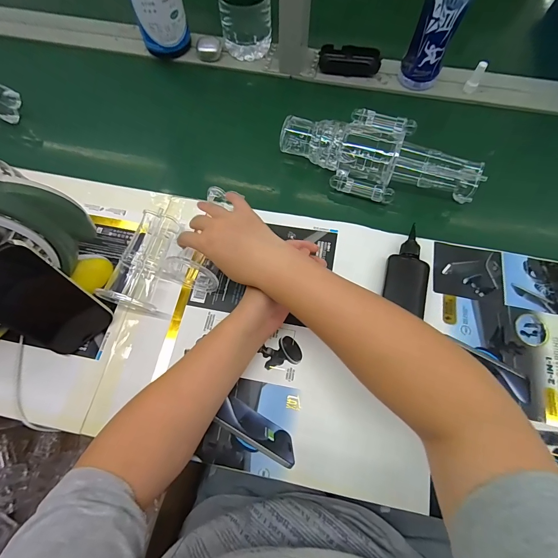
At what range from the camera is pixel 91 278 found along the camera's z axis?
0.420m

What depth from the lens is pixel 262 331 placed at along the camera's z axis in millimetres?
359

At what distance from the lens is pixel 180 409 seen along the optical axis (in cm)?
32.8

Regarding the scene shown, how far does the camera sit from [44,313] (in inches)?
19.55

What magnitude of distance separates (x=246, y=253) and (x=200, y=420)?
0.597 feet

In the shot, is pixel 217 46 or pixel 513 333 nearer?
pixel 513 333

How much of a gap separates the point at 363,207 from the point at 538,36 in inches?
29.10

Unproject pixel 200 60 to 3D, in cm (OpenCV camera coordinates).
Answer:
(-14.8, -41.4, 61.1)

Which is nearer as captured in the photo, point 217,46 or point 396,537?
point 396,537

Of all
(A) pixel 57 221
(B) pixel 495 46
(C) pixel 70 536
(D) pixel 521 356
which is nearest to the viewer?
(C) pixel 70 536

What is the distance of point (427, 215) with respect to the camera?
0.844 metres

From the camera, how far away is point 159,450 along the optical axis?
31.6 cm

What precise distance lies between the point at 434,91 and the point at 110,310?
2.154ft

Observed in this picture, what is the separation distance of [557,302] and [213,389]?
0.468 metres

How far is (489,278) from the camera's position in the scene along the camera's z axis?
0.446m

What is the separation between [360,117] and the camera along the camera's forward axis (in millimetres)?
499

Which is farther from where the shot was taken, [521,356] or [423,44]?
[423,44]

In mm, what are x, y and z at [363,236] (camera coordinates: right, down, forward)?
(120, -60, 461)

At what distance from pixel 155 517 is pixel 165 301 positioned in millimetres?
295

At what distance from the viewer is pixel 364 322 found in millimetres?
299

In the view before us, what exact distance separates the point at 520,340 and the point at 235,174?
792mm

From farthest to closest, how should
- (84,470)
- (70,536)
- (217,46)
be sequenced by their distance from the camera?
(217,46)
(84,470)
(70,536)

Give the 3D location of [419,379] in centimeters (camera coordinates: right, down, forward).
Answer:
(11.6, 8.3, 26.7)
